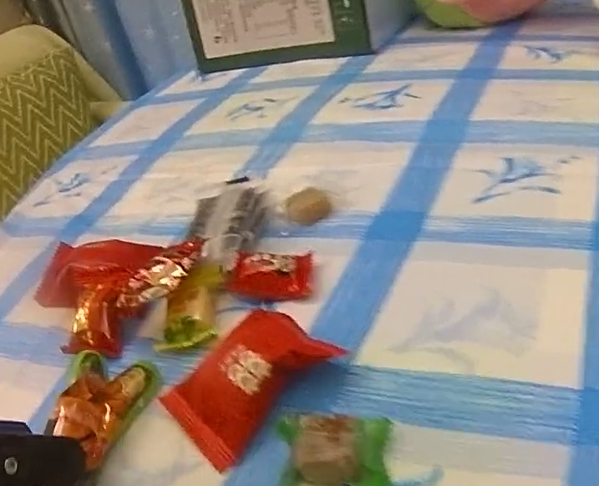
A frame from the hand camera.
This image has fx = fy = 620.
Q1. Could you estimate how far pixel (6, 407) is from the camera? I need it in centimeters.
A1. 29.1 centimeters

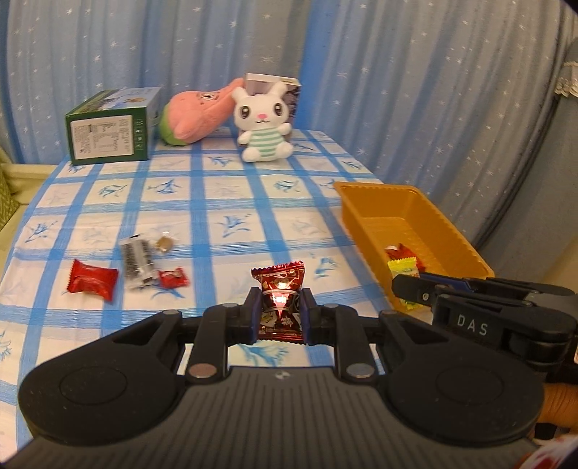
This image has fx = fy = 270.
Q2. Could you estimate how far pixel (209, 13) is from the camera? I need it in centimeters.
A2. 63.6 centimeters

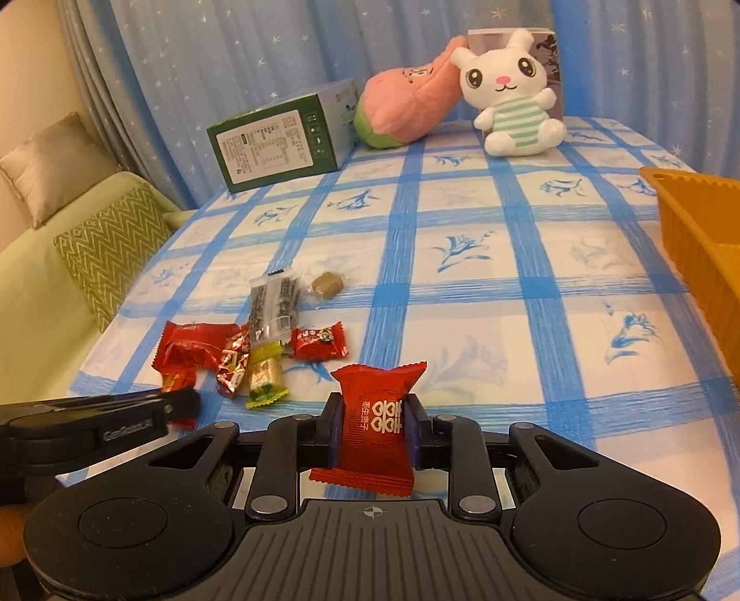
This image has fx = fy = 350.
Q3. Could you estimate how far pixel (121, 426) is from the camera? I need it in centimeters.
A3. 12.9 centimeters

